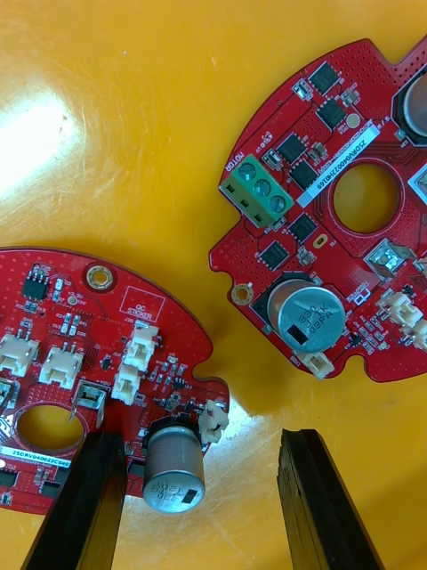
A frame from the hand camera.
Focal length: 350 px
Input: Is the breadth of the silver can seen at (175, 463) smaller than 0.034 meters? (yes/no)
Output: yes
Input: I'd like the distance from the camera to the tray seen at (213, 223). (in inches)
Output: 4 inches
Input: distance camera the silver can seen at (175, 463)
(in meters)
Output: 0.09 meters
